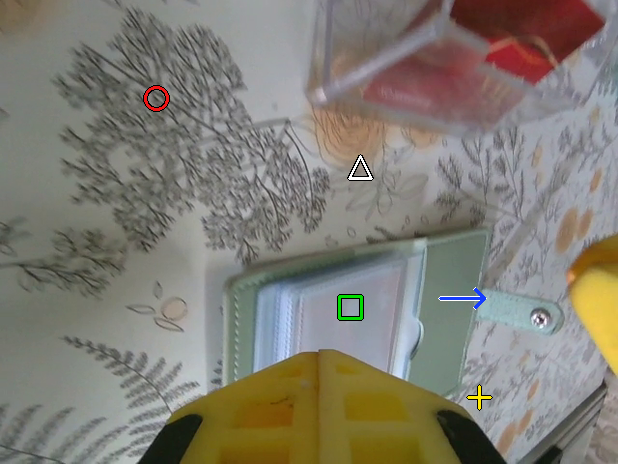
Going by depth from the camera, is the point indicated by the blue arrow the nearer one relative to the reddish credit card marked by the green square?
no
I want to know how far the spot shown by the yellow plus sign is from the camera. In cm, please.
approx. 28.2 centimeters
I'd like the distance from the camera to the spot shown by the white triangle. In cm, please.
approx. 14.5 centimeters
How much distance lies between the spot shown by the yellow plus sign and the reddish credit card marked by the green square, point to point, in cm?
approx. 20.3 centimeters
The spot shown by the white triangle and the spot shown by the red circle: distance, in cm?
approx. 7.7 centimeters
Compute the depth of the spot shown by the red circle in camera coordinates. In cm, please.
approx. 9.5 centimeters
